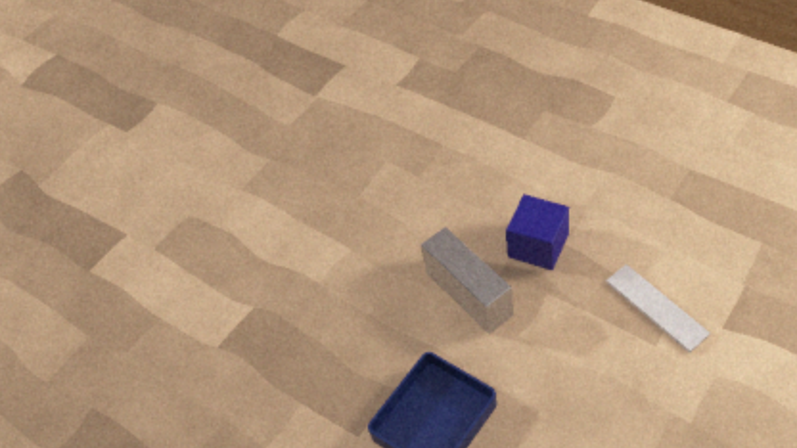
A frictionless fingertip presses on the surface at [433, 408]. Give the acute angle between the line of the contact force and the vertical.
0 degrees
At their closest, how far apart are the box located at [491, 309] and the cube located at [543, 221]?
0.041m
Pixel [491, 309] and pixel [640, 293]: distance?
0.151m
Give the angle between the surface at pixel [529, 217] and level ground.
0 degrees
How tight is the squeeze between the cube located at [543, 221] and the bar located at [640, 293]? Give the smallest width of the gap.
0.054m
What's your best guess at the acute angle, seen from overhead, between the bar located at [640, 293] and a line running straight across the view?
52 degrees
